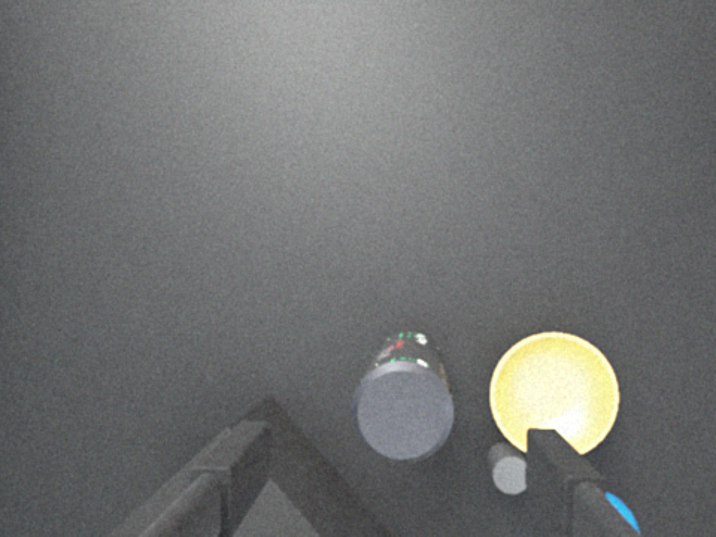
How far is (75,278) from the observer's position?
1.286 feet

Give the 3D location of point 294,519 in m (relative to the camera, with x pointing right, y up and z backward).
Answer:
(-0.039, -0.161, -0.278)

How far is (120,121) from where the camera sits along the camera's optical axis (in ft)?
1.276

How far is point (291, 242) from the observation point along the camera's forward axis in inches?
14.33

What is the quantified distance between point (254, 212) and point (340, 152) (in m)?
0.089

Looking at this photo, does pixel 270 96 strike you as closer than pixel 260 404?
No

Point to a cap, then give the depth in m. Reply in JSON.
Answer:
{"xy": [507, 467], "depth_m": 0.307}

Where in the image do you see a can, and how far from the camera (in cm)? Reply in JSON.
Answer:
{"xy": [403, 400], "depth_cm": 21.5}

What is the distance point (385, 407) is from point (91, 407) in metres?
0.298

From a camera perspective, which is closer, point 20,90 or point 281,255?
point 281,255

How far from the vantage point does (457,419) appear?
34.0 centimetres

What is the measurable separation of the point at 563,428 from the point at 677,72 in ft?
0.987

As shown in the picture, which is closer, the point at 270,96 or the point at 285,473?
the point at 285,473

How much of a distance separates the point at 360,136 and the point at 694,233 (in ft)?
0.926

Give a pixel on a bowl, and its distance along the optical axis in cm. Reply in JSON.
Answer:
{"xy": [555, 390], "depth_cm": 32.5}

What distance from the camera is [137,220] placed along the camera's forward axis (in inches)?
15.14

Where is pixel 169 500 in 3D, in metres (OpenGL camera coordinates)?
(-0.121, -0.151, -0.290)

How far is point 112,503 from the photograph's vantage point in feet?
1.256

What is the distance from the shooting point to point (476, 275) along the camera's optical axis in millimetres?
340

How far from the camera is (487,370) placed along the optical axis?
337 mm
